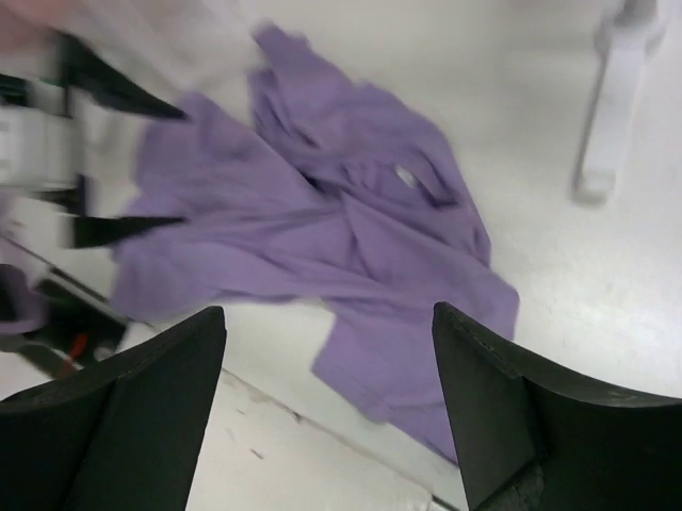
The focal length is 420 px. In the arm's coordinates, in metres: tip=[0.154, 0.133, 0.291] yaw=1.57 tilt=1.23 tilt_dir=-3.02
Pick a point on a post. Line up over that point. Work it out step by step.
Post: pixel (613, 95)
Spot straight below the gripper: (437, 368)
Offset right in the image ≈ 0.190 m
Offset up in the image ≈ 0.243 m
Image right, in the arm's axes = (cos(yaw), sin(yaw)) = (cos(1.57), sin(1.57)) = (0.001, 1.000)
Image up, in the arm's axes = (-sin(yaw), cos(yaw)) = (-1.000, 0.001)
Move = offset right × image right + offset up × image up = 0.190 × (0.001, 1.000) + 0.243 × (-1.000, 0.001) = (-0.243, 0.190) m
Goal = tip + move = (0.154, 0.133) + (-0.243, 0.190) = (-0.089, 0.323) m
Length of the move = √((-0.243)² + 0.190²) = 0.308 m
Lined up already (within 0.02 m)? 0.308 ≥ 0.02, so no
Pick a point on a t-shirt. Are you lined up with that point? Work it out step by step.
T-shirt: pixel (353, 234)
Spot straight below the gripper: (437, 368)
Offset right in the image ≈ -0.074 m
Offset up in the image ≈ 0.139 m
Image right, in the arm's axes = (cos(yaw), sin(yaw)) = (cos(1.57), sin(1.57)) = (0.001, 1.000)
Image up, in the arm's axes = (-sin(yaw), cos(yaw)) = (-1.000, 0.001)
Move = offset right × image right + offset up × image up = -0.074 × (0.001, 1.000) + 0.139 × (-1.000, 0.001) = (-0.139, -0.074) m
Goal = tip + move = (0.154, 0.133) + (-0.139, -0.074) = (0.015, 0.059) m
Length of the move = √((-0.139)² + (-0.074)²) = 0.157 m
Lined up (within 0.02 m)? 0.157 ≥ 0.02, so no
